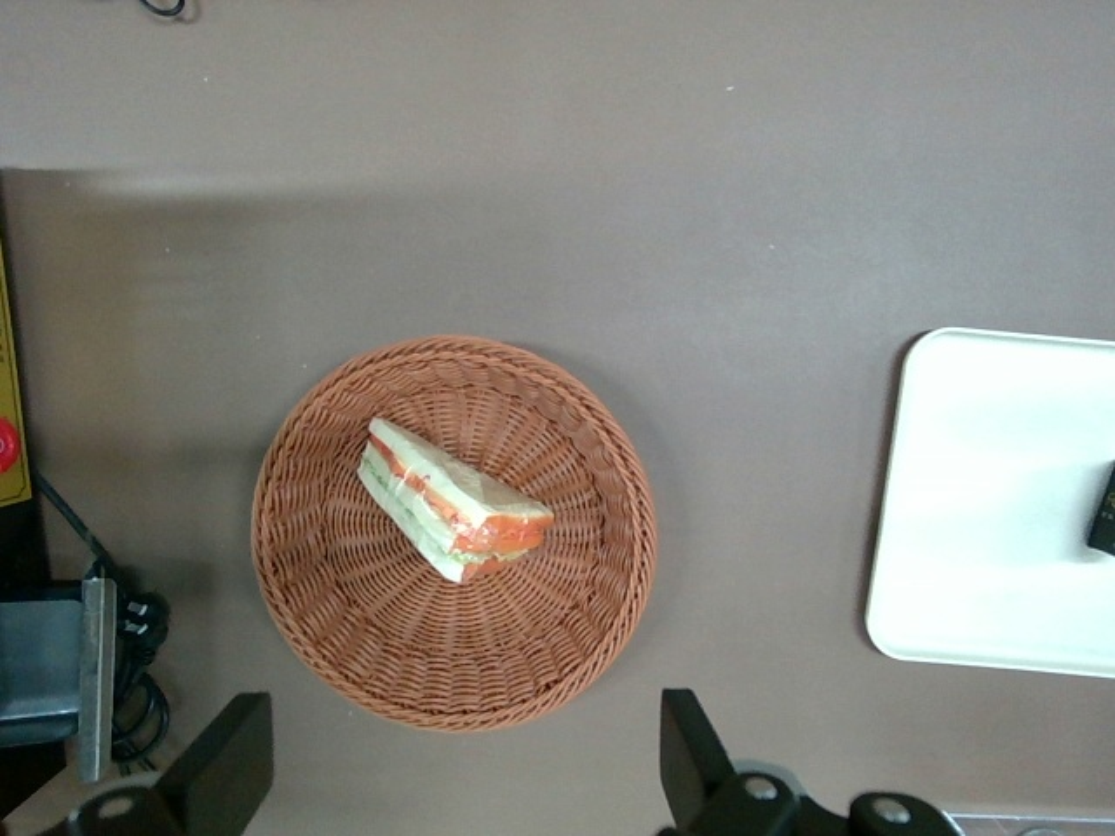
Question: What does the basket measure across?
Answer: 29.4 cm

